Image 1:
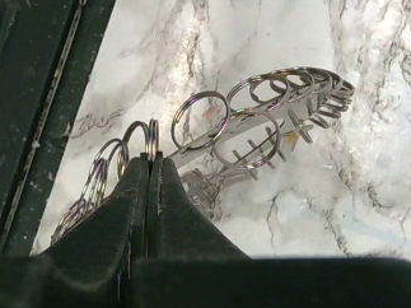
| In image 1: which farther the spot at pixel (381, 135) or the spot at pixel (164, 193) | spot at pixel (381, 135) |
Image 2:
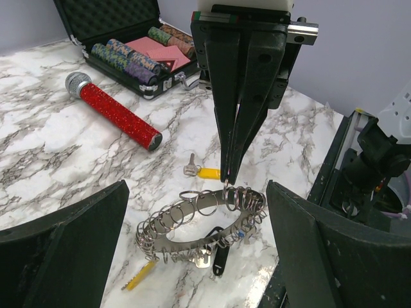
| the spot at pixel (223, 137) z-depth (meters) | 0.199 |
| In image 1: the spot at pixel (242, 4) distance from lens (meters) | 0.337 |
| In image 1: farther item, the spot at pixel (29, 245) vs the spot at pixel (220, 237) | spot at pixel (29, 245) |
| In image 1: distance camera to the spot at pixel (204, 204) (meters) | 0.329 |
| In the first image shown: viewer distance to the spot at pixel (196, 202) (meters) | 0.329 |
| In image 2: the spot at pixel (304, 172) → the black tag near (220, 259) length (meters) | 0.272 |
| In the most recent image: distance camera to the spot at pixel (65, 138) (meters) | 0.440 |
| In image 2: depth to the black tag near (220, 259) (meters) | 0.347 |
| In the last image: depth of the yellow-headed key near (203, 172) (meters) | 0.456 |
